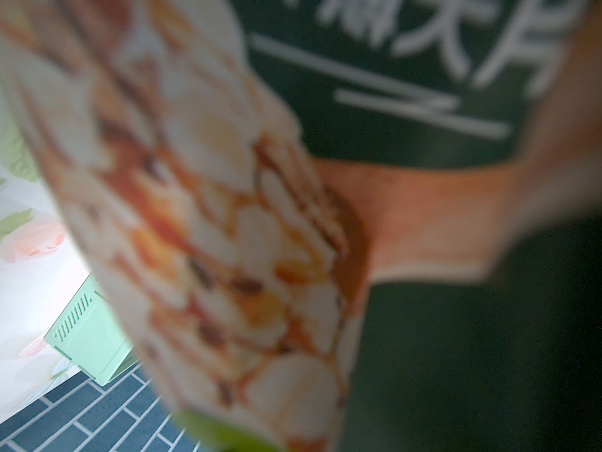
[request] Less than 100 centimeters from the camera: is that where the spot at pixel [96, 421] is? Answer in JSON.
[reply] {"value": true}
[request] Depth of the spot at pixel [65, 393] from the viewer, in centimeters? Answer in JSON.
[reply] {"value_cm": 51.5}
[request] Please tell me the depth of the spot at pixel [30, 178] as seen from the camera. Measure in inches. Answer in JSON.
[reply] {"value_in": 8.0}
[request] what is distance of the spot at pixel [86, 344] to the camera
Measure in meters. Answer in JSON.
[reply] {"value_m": 0.327}
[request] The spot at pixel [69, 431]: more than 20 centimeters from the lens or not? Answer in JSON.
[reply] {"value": true}
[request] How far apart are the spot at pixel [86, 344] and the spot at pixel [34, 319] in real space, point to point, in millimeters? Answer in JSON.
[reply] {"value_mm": 58}
